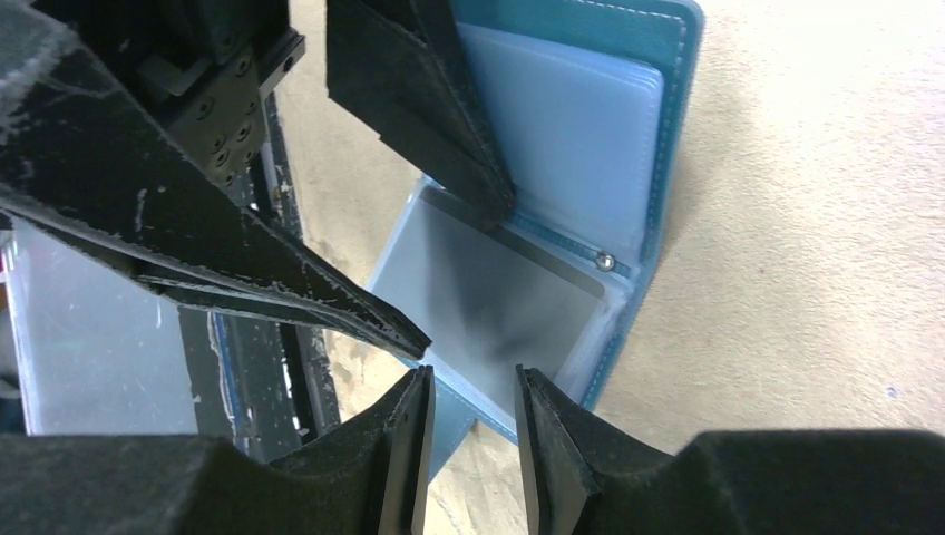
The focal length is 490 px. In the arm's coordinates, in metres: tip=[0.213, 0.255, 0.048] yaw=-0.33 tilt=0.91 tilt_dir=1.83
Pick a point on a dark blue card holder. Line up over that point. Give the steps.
Dark blue card holder: pixel (519, 294)
Where the gripper would land: (514, 376)
Offset right in the picture ≈ 0.000 m
Offset up in the picture ≈ 0.028 m
Picture right, in the arm's axes = (cos(yaw), sin(yaw)) = (cos(-0.33), sin(-0.33)) = (0.946, -0.324)
Picture up, in the arm's axes = (-sin(yaw), cos(yaw)) = (0.324, 0.946)
Move = offset right · picture right + offset up · picture up = 0.000 · (0.946, -0.324) + 0.028 · (0.324, 0.946) = (0.009, 0.026) m
New position = tip + move = (0.213, 0.255) + (0.009, 0.026) = (0.222, 0.281) m
Distance to move = √(0.009² + 0.026²) = 0.028 m
Lined up before the move (within 0.02 m)? 0.028 ≥ 0.02, so no
